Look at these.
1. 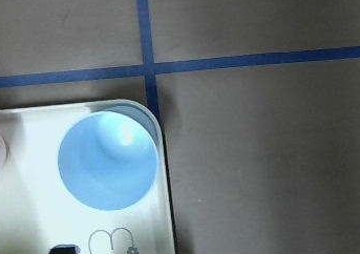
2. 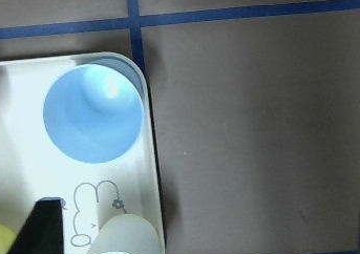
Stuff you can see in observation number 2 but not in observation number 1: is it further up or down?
down
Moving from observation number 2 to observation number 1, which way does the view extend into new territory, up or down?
up
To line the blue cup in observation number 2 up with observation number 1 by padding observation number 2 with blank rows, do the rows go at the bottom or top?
top
